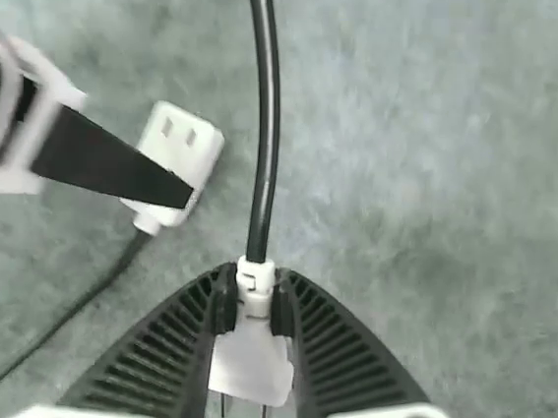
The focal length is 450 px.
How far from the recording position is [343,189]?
0.218 metres

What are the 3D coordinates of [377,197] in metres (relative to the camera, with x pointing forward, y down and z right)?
(0.218, -0.006, 0.048)

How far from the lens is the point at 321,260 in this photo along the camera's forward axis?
0.704 feet

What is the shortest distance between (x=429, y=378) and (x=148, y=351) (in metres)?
0.157

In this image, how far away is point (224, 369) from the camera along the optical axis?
13.8 centimetres

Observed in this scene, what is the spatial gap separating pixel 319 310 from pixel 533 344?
0.488 feet

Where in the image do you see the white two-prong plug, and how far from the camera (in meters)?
(251, 360), 0.136 meters

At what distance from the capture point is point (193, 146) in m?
0.204

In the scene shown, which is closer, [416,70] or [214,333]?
[214,333]

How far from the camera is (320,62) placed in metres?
0.226

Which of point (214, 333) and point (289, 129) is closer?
point (214, 333)

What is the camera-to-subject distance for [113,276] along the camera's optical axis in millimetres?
214

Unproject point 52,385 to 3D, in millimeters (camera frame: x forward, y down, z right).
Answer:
(207, 81, -105)

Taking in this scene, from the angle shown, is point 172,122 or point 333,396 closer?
point 333,396

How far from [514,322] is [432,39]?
0.142m

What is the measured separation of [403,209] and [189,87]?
123 millimetres

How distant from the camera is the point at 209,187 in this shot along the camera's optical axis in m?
0.223

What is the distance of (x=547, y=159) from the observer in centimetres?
21.9
